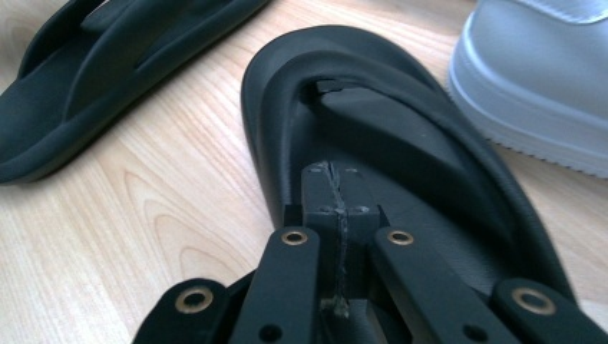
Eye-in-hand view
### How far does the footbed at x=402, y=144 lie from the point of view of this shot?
Maybe 16.0 cm.

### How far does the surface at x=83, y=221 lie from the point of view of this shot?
Maybe 20.0 cm.

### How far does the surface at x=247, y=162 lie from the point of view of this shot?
Maybe 19.5 cm.

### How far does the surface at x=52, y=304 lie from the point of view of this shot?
Maybe 17.8 cm.

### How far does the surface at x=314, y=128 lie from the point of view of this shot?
Maybe 17.5 cm.

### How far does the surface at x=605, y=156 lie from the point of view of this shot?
Maybe 13.5 cm.

